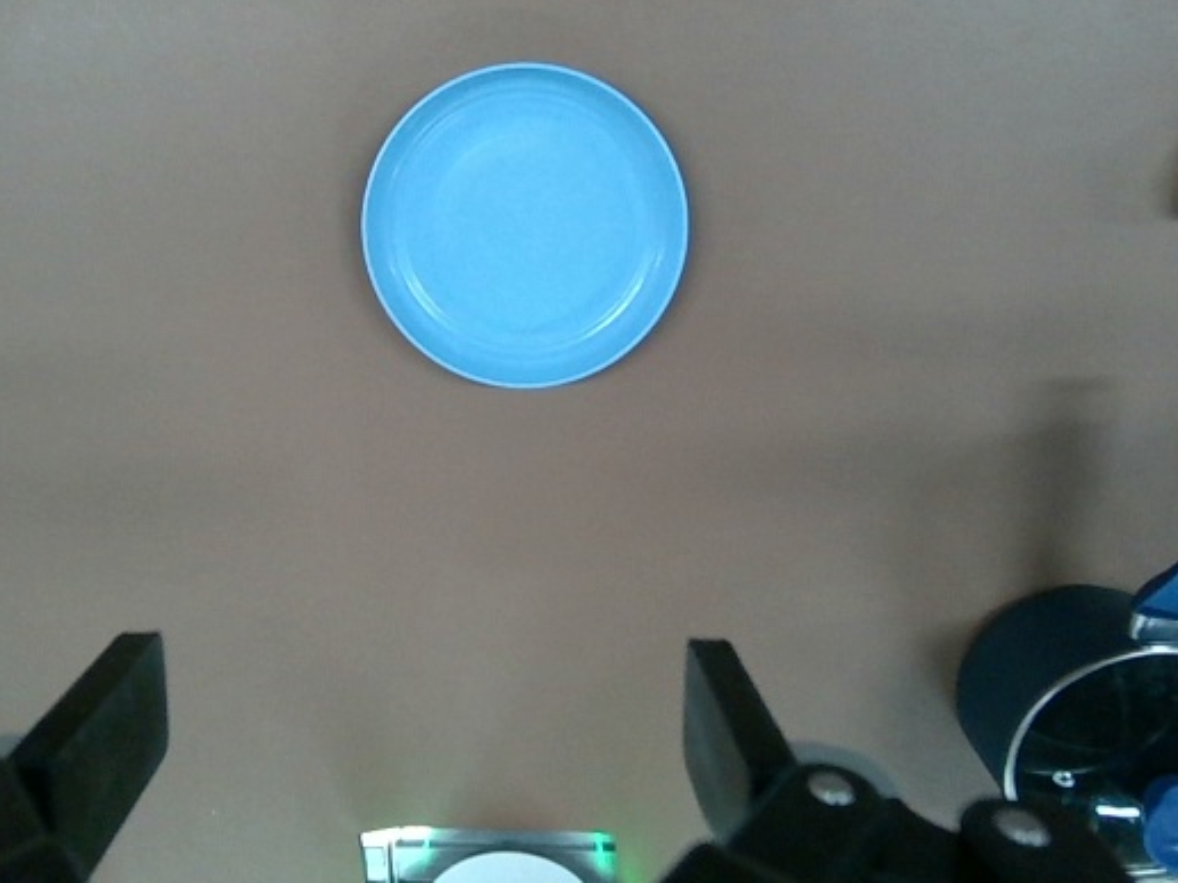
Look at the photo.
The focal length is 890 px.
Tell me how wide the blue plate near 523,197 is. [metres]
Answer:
0.200 metres.
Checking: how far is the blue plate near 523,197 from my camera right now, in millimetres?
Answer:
553 millimetres.
